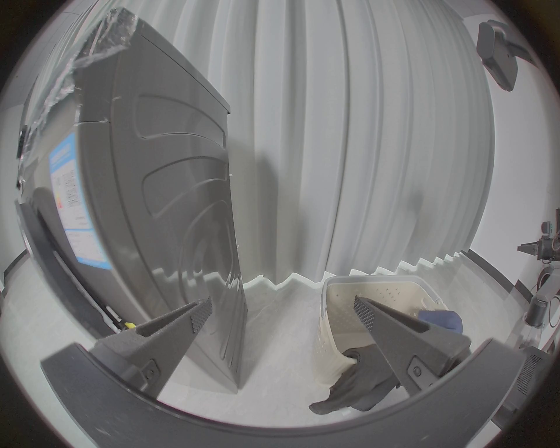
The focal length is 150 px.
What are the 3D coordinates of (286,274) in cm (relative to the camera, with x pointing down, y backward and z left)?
(28.8, -83.5, -4.2)

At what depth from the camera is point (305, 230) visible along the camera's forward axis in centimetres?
75.6

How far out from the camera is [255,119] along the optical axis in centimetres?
53.9

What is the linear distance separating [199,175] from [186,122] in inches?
3.49

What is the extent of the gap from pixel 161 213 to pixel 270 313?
691 mm

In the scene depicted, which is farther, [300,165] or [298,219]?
[298,219]

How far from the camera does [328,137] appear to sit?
1.772 ft

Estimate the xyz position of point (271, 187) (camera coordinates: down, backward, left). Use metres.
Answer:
(-0.147, -0.606, 0.032)

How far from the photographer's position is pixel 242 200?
635mm

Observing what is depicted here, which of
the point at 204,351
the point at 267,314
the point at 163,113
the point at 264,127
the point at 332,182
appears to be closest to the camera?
the point at 163,113

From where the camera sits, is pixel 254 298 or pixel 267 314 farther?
pixel 254 298

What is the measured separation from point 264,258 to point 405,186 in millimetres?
881

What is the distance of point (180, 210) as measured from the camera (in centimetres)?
18.2

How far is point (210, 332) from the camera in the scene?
24.0 cm

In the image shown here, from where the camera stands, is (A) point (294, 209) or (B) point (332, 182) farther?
(A) point (294, 209)

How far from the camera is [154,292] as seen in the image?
120mm

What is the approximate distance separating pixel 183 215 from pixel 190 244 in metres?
0.047

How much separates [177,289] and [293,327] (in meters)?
0.609

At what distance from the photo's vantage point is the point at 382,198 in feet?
2.266

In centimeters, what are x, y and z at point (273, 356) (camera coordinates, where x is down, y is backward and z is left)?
(51.7, -47.2, 2.2)

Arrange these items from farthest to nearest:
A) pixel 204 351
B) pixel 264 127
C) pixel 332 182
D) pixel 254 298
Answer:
pixel 254 298, pixel 332 182, pixel 264 127, pixel 204 351

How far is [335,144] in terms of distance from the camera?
20.99 inches

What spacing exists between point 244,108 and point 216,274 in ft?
1.935
